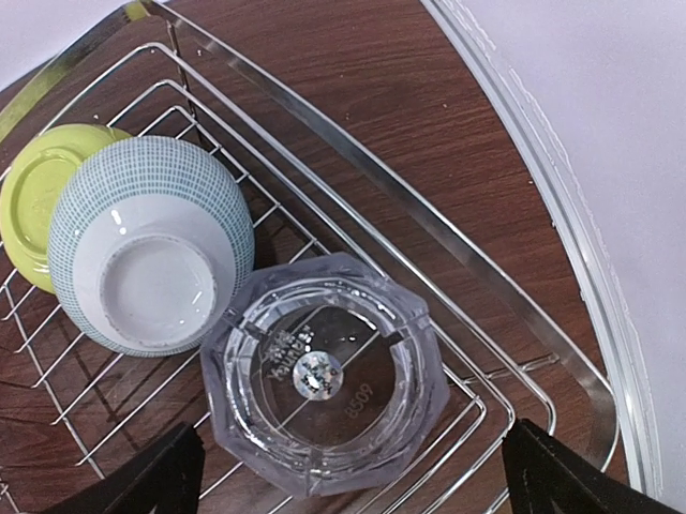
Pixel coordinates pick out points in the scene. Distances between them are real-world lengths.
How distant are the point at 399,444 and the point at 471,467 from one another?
133mm

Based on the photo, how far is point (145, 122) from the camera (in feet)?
0.839

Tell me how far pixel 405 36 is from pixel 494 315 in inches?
9.47

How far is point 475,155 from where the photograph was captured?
0.239m

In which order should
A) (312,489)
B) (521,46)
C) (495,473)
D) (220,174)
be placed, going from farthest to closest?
(521,46), (495,473), (220,174), (312,489)

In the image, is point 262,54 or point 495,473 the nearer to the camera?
point 495,473

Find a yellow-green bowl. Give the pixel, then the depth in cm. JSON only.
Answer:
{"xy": [43, 193], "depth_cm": 14.1}

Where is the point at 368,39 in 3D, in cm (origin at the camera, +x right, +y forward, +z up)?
(1.7, 27.6, 18.6)

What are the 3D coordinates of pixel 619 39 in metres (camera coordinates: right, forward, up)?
(0.173, 0.159, 0.138)

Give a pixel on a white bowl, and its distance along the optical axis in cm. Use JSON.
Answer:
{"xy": [145, 246], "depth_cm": 11.7}

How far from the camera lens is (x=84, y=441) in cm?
18.1

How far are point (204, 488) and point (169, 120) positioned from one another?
10.50 inches

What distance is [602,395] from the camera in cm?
8.6

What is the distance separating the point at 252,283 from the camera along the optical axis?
100 mm

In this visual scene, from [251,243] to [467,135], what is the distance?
0.173 m

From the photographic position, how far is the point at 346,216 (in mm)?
225

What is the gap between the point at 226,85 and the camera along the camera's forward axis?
263 mm

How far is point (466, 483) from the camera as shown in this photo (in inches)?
6.93

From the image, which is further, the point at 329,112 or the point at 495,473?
the point at 329,112
